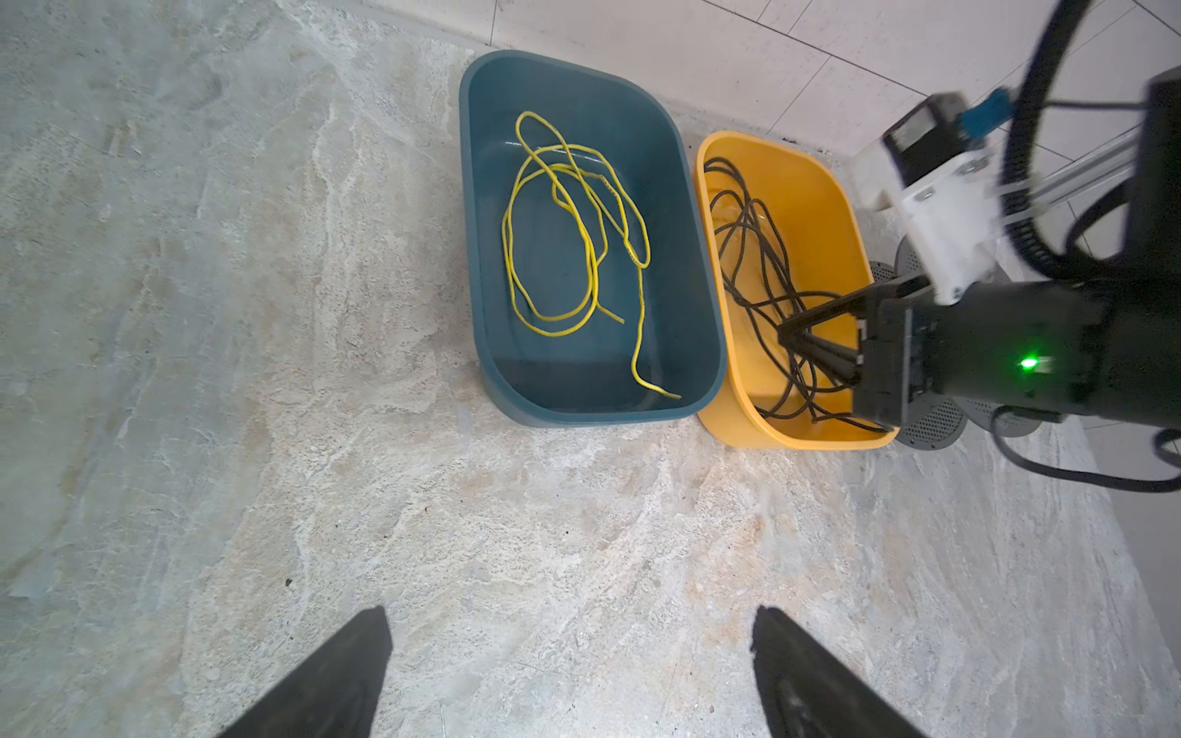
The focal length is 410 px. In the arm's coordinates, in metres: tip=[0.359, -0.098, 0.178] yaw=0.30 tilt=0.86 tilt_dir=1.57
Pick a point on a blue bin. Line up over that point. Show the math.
Blue bin: at (563, 380)
Going straight down, the gripper lands at: (469, 584)
Error right in the image ~ 0.055 m
Error up in the image ~ 0.125 m
Image right, in the arm's axes = (cos(yaw), sin(yaw)) = (cos(0.30), sin(0.30)) = (0.955, 0.296)
Image up, in the arm's axes = (-sin(yaw), cos(yaw)) = (-0.296, 0.955)
Move = error right * image right + error up * image up = 0.055 * (0.955, 0.296) + 0.125 * (-0.296, 0.955) = (0.016, 0.136) m
Goal = tip + move = (0.359, -0.098) + (0.016, 0.136) = (0.375, 0.038) m
Distance to move = sqrt(0.016**2 + 0.136**2) = 0.137 m
Lined up before the move (within 0.02 m)? 0.137 >= 0.02, so no
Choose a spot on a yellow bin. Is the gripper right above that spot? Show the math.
Yellow bin: at (789, 180)
Going straight down, the gripper lands at: (469, 584)
Error right in the image ~ 0.267 m
Error up in the image ~ 0.328 m
Image right, in the arm's axes = (cos(yaw), sin(yaw)) = (cos(0.30), sin(0.30)) = (0.955, 0.296)
Image up, in the arm's axes = (-sin(yaw), cos(yaw)) = (-0.296, 0.955)
Move = error right * image right + error up * image up = 0.267 * (0.955, 0.296) + 0.328 * (-0.296, 0.955) = (0.158, 0.392) m
Goal = tip + move = (0.359, -0.098) + (0.158, 0.392) = (0.517, 0.294) m
Distance to move = sqrt(0.158**2 + 0.392**2) = 0.423 m
Lined up (within 0.02 m)? 0.423 >= 0.02, so no
